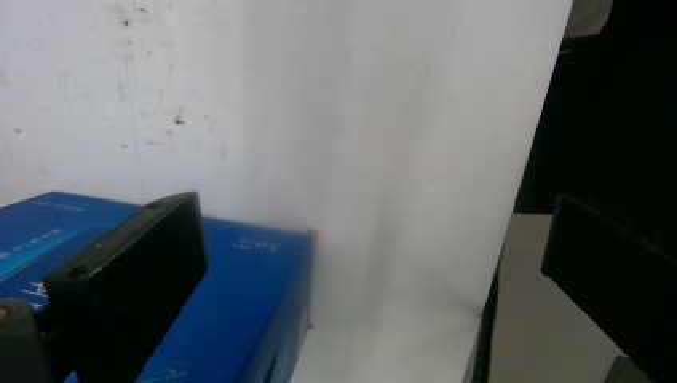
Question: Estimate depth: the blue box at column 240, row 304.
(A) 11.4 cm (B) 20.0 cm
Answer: B

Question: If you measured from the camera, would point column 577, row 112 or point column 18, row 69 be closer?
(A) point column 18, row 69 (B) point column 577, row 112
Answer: A

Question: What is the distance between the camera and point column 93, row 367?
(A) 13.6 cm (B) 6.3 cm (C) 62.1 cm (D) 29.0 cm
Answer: B

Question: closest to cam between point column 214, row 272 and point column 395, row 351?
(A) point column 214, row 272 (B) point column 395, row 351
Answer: A

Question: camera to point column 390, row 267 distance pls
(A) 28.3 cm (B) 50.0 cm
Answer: A

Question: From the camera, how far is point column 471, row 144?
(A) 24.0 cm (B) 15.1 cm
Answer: A

